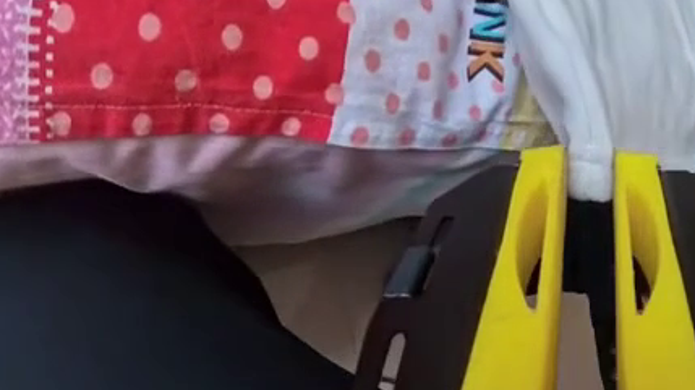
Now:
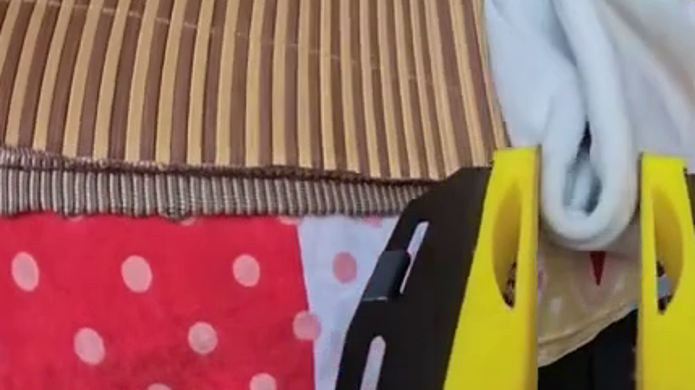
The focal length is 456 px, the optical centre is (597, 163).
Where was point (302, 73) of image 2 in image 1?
out of view
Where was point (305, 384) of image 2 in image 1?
[337, 59]
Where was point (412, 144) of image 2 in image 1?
out of view
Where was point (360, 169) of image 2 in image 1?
out of view
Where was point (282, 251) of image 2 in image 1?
out of view
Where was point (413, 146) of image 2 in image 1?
out of view
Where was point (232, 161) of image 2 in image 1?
out of view
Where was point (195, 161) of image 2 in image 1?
out of view
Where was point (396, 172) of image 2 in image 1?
out of view
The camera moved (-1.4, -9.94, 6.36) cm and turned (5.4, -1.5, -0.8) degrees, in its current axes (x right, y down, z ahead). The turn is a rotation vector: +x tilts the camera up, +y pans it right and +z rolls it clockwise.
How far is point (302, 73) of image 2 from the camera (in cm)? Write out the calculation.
In image 1: out of view, so can't triangulate
Depth by eye ≈ 13.2 cm
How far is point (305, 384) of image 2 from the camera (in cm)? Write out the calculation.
In image 1: (337, 59)
Lens distortion: too large to triangulate
Depth by eye ≈ 11.7 cm
